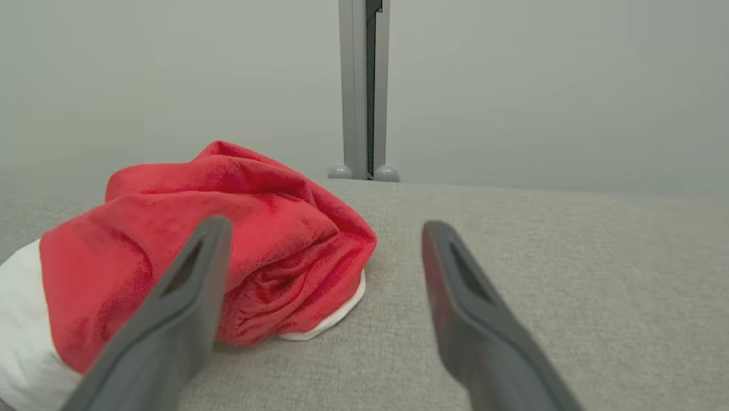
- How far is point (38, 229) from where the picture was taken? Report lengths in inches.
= 14.0
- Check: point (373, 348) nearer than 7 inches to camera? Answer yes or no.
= No.
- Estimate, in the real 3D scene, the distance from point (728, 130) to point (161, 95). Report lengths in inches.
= 31.2
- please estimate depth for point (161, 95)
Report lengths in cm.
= 73.8
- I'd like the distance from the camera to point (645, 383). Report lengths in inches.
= 9.3
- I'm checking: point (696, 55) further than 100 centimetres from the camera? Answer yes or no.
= No.
